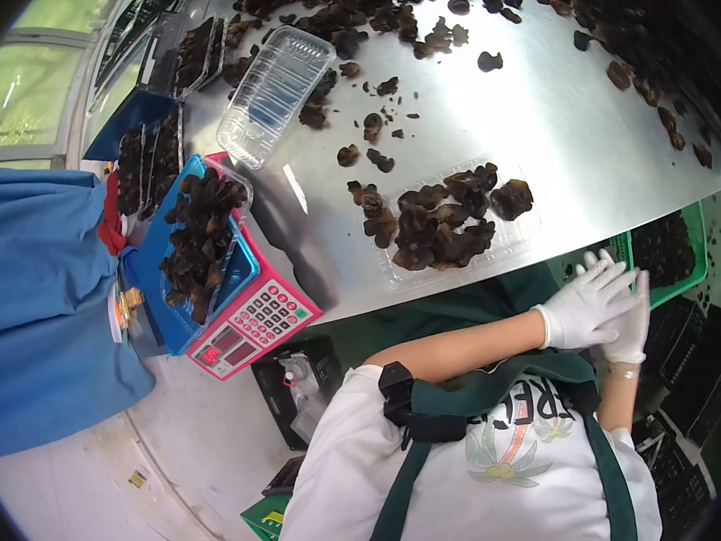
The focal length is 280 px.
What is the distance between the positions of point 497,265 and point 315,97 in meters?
0.365

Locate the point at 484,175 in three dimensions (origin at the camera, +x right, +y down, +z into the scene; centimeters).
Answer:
(14.9, -11.5, 29.6)

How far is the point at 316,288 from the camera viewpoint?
43.5 centimetres

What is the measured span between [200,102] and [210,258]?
450 millimetres

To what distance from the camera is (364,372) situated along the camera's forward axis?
295 millimetres

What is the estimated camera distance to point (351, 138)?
36.6cm

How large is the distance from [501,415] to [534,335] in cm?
13.8

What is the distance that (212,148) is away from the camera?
1.510ft

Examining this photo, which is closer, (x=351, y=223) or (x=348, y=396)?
(x=348, y=396)

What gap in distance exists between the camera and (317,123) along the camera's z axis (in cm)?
37.3

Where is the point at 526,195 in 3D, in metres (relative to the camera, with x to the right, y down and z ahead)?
(0.203, -0.092, 0.284)

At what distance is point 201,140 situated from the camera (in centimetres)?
47.3

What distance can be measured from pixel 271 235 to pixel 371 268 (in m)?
0.185

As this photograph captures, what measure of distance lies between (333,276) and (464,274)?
8.50 inches

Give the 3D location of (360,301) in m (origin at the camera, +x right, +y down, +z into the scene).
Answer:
(-0.001, 0.044, 0.392)

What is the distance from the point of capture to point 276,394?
137.4 centimetres

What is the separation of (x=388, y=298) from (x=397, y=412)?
16.7 cm

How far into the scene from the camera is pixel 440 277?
0.337m

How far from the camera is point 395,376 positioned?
0.821ft
